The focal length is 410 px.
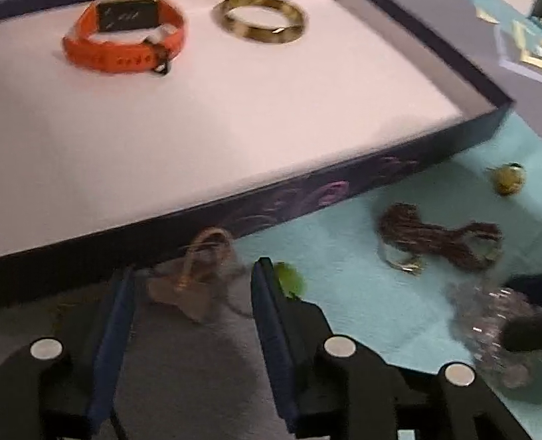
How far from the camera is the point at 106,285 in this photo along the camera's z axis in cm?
13.8

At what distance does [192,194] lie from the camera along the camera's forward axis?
0.551 ft

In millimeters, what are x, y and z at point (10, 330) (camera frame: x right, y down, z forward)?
(-87, 42, 118)

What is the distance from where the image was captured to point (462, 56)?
24.3cm

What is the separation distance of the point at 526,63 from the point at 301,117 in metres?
0.30

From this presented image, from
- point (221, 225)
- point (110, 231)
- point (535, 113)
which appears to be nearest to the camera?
point (110, 231)

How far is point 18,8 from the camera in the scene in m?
0.19

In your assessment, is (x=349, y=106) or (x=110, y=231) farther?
(x=349, y=106)

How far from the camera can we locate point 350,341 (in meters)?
0.09

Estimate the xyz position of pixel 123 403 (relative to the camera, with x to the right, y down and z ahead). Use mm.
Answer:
(-44, 61, 116)

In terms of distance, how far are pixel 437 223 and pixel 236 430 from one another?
0.430ft

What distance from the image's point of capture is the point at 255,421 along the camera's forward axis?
4.86 inches

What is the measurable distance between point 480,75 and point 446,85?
3.0 cm

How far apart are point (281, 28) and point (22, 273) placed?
213mm

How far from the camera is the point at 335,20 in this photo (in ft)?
0.96

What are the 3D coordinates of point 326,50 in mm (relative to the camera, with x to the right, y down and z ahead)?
(41, -114, 261)

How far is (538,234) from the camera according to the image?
20.2 centimetres

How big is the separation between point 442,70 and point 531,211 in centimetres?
11.7

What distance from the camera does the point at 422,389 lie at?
0.264 ft

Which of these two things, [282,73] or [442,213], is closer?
[442,213]

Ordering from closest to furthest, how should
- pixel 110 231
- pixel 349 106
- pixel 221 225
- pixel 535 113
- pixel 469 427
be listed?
1. pixel 469 427
2. pixel 110 231
3. pixel 221 225
4. pixel 349 106
5. pixel 535 113

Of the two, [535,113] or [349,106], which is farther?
[535,113]
